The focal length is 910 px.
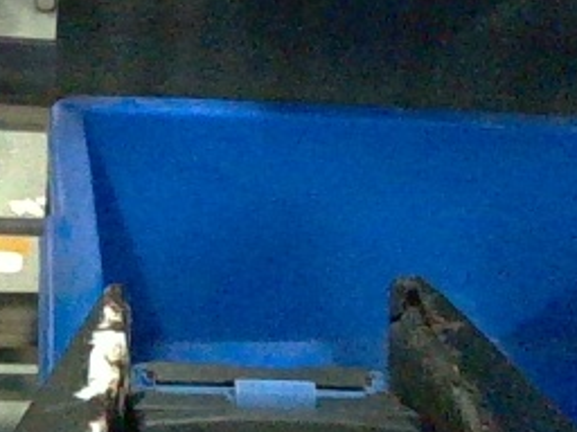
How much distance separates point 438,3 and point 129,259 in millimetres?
230

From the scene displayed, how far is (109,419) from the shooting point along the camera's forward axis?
0.266 feet

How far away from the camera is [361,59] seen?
522 millimetres

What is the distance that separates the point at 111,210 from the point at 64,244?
0.137 metres

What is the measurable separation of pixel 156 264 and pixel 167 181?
0.186 ft

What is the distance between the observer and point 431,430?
0.091 metres

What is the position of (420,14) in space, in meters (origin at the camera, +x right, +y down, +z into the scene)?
(0.074, -0.114, 0.517)

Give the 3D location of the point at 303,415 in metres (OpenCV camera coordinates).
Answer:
(0.001, 0.019, 0.089)

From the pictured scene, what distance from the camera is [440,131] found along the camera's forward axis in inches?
21.14

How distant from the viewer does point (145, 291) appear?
21.60 inches

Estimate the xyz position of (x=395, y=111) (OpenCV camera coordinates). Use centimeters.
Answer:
(6.2, -6.2, 53.7)

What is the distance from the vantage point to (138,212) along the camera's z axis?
518mm

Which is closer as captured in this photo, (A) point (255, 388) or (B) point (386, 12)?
(A) point (255, 388)

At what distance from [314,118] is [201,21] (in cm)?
8.3

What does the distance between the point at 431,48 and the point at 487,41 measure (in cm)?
3.4

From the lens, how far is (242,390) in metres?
0.088

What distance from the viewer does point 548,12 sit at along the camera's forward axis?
53.6 cm

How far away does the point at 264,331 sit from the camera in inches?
23.09

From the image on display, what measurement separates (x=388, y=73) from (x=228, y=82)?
0.093 metres
